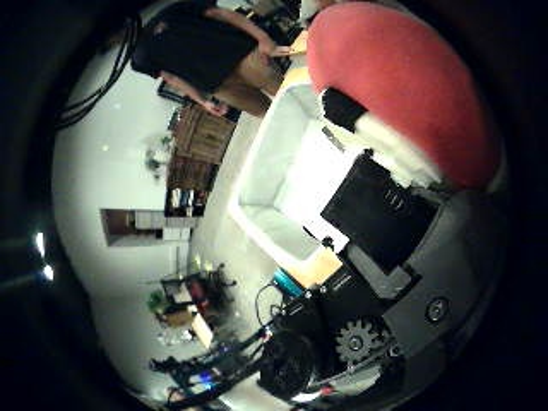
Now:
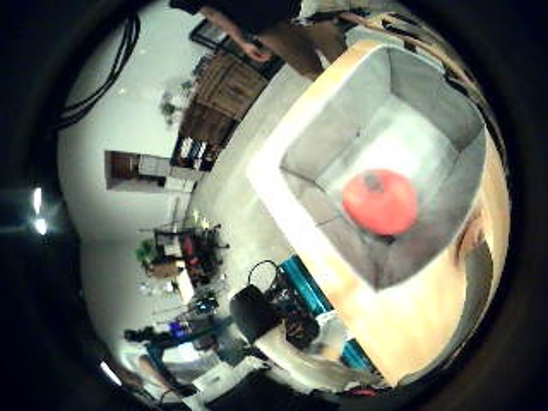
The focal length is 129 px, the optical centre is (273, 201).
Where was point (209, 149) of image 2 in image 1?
[198, 196]
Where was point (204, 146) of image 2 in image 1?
[192, 194]
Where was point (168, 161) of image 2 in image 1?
[162, 213]
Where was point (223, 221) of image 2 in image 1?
[225, 260]
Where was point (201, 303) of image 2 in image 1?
[223, 345]
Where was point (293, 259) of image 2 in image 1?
[281, 270]
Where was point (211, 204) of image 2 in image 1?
[210, 246]
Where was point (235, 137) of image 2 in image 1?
[218, 180]
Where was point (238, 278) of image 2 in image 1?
[251, 310]
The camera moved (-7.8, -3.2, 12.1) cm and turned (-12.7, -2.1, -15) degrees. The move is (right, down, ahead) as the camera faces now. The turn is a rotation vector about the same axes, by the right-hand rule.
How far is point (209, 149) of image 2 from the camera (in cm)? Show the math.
Match in image 1: (198, 196)
Lens distortion: too large to triangulate
Depth by eye ≈ 216.6 cm
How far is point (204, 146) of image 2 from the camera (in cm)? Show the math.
Match in image 1: (192, 194)
Lens distortion: too large to triangulate
Depth by eye ≈ 202.3 cm
